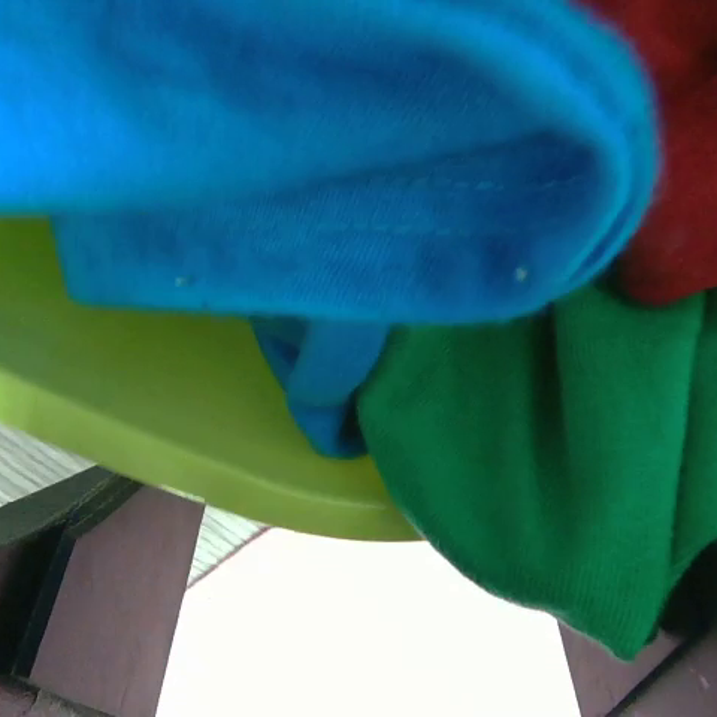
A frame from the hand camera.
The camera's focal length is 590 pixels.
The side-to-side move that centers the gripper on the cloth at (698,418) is 4.4 cm to the right.
